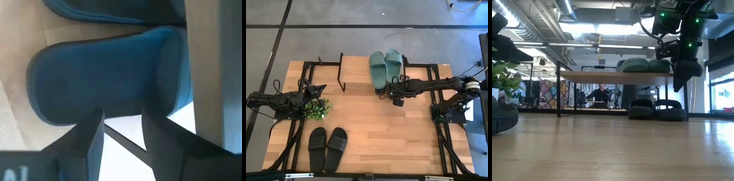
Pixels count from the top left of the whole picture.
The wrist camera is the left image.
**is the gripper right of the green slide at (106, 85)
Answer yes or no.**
Yes.

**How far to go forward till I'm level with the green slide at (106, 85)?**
Around 7.2 cm.

